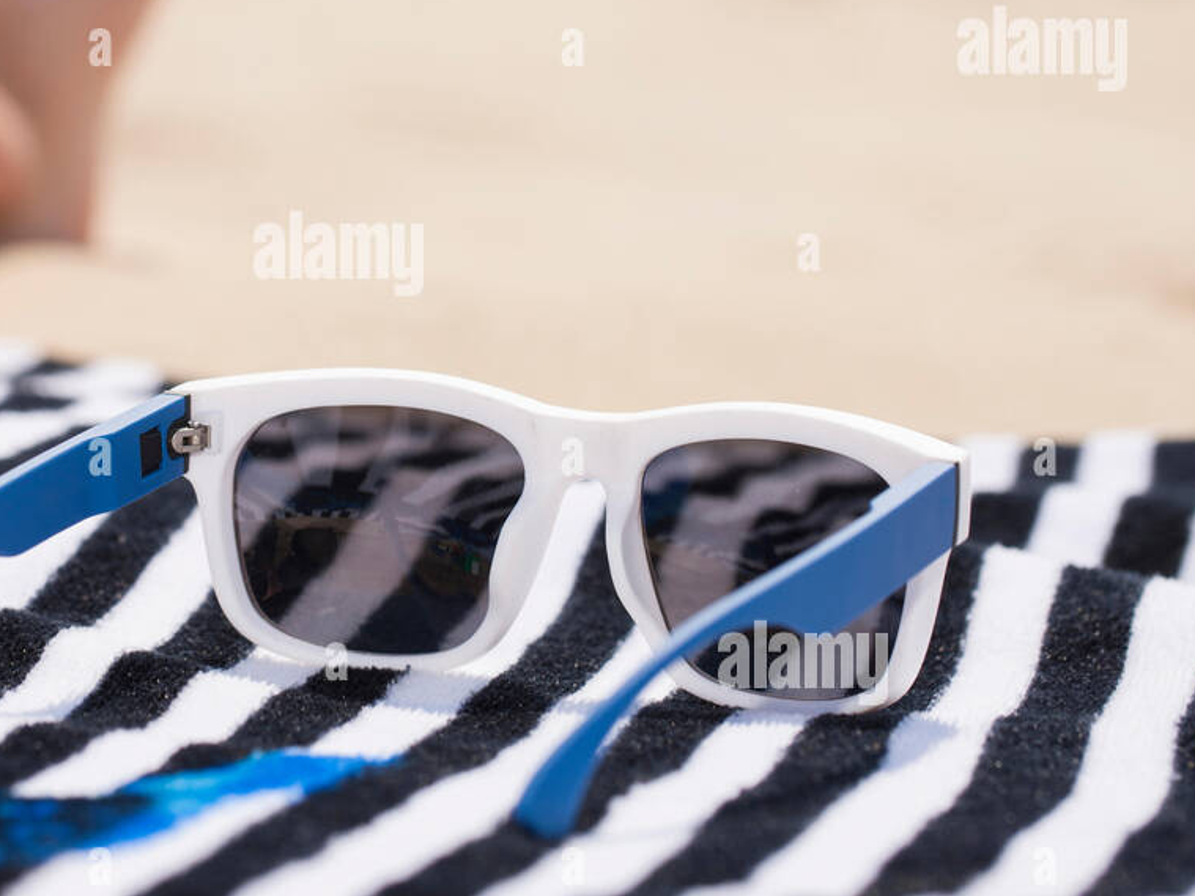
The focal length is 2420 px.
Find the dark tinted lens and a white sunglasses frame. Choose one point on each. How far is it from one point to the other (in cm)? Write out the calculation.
Dark tinted lens: pixel (373, 523), depth ≈ 43.6 cm
White sunglasses frame: pixel (543, 499), depth ≈ 43.0 cm
Offset across the image ≈ 3.1 cm
Depth offset = 43.6 - 43.0 = 0.6 cm
Total distance = sqrt(offset across the image^2 + depth offset^2) = sqrt(3.1^2 + 0.6^2) = 3.2 cm
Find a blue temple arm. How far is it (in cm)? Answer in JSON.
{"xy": [770, 602], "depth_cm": 38.7}
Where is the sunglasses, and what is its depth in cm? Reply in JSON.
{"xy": [479, 517], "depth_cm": 43.3}
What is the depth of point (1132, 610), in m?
0.425
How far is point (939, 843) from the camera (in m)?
0.365
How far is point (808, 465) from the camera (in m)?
0.419
